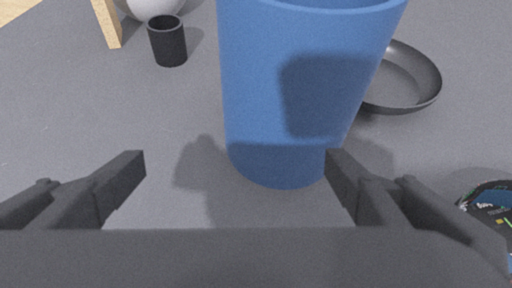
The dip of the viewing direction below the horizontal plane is 51°.
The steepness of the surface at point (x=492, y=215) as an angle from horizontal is 0°.
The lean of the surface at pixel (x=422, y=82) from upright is 46°.
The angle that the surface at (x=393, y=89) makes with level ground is 0°.
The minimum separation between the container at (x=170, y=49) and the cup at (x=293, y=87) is 3.8 inches.
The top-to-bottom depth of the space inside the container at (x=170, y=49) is 1.5 inches.
